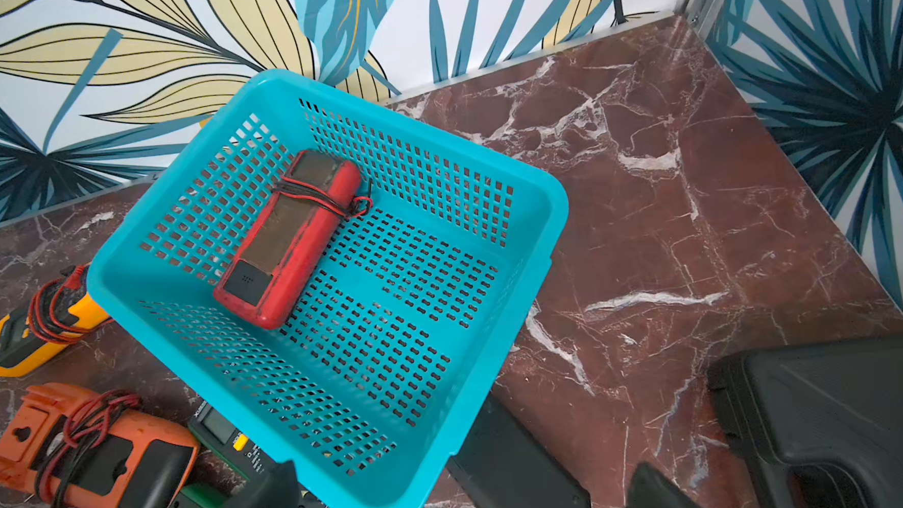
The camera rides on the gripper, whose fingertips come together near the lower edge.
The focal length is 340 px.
left/right distance from the fingertips to the black case near (841, 414)
right 25.1 centimeters
Side offset from my fingertips to the red multimeter near (262, 282)?
left 19.7 centimeters
If the gripper moves 4 centimeters in the direction it points, is it still short of the black case near (841, 414), or not?
yes
Do I correct left or right to get aligned with the orange multimeter near (126, 474)?
left
Lateral offset direction of the basket near (354, 391) relative to the TCP: left or right?
left
